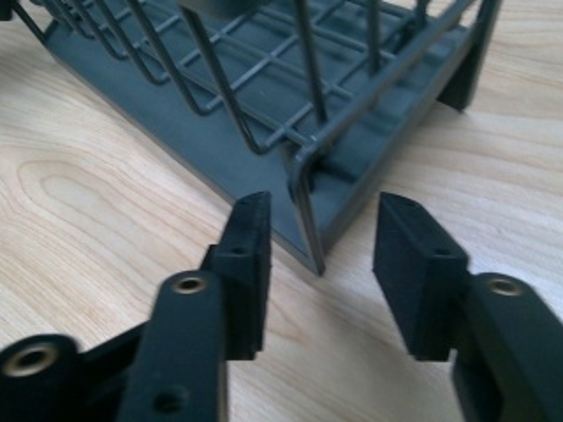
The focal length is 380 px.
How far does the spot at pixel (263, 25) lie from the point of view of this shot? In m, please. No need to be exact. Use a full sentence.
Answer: The camera is separated from the spot at pixel (263, 25) by 0.16 m.
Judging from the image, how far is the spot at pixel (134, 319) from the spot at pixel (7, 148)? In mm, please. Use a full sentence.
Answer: As the crow flies, the spot at pixel (134, 319) to the spot at pixel (7, 148) is 138 mm.
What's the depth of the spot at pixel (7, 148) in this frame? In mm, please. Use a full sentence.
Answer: The distance from the camera to the spot at pixel (7, 148) is 209 mm.
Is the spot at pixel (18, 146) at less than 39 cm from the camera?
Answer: Yes
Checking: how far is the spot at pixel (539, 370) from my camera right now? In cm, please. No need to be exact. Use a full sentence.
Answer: In this image, the depth of the spot at pixel (539, 370) is roughly 5 cm.
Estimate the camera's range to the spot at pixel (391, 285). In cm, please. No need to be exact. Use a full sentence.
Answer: From where the picture was taken, the spot at pixel (391, 285) is about 9 cm away.
